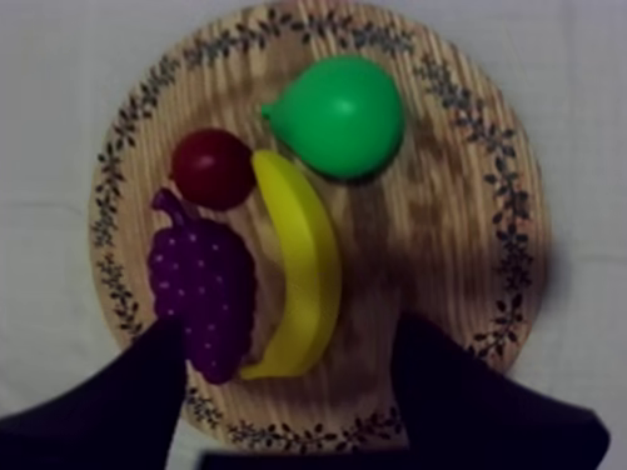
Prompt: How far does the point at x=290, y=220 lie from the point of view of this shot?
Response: 286 millimetres

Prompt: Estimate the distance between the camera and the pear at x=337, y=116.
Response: 251 millimetres

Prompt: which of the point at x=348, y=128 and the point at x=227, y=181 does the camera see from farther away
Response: the point at x=227, y=181

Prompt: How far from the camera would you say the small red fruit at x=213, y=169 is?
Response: 289 millimetres

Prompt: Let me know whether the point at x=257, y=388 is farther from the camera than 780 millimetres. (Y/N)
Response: N

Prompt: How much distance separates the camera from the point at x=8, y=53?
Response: 376 millimetres

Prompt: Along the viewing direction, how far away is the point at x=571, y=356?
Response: 286 millimetres

